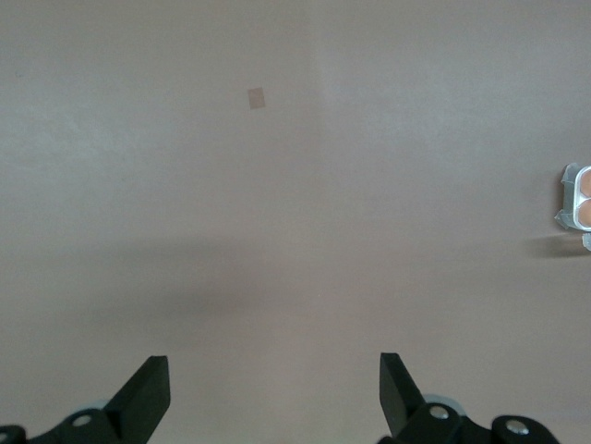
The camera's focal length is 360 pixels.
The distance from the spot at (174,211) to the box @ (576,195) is 0.624m.
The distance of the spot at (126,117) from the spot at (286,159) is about 0.258m.
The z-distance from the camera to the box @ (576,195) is 0.538m.
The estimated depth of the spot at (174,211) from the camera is 0.576m.
